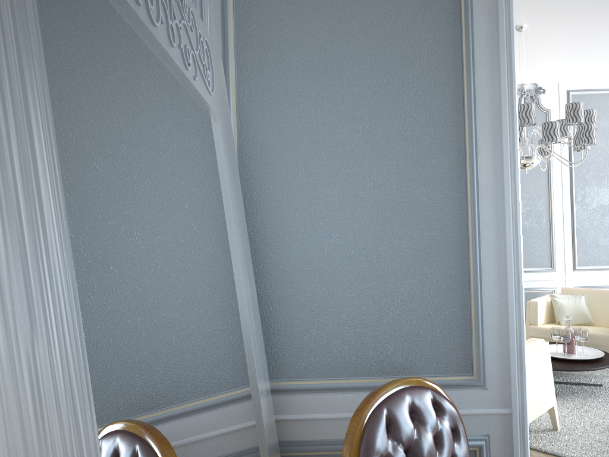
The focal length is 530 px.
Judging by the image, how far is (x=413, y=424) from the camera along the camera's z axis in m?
1.45

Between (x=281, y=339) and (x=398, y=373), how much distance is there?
15.6 inches

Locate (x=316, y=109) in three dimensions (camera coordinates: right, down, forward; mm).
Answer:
(40, -359, 1720)

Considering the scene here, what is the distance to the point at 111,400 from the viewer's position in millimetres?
474

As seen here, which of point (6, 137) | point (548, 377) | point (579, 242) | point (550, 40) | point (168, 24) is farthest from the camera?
point (579, 242)

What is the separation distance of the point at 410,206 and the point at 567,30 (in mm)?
3264

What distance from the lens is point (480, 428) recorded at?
1708 mm

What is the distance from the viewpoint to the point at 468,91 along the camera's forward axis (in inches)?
67.3

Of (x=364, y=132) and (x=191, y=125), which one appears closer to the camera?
(x=191, y=125)

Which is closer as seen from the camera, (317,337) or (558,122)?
(317,337)

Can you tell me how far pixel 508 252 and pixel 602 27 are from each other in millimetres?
3296

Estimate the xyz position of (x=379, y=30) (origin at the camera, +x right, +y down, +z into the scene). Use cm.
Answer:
(25, -62, 172)

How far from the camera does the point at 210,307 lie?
0.98 meters

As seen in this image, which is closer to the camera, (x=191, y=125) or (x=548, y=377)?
(x=191, y=125)

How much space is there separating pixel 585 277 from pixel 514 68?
171 inches

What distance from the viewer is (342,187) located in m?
1.72

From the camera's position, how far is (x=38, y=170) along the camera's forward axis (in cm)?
38

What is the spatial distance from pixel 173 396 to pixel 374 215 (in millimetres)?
1148

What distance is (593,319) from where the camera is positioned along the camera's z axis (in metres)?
4.78

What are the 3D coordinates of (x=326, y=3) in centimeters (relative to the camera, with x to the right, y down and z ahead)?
(7, -70, 172)

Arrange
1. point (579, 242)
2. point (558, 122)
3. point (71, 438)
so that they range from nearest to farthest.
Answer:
point (71, 438) → point (558, 122) → point (579, 242)

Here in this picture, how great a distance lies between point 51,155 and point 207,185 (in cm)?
74

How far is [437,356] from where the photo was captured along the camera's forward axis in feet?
5.61
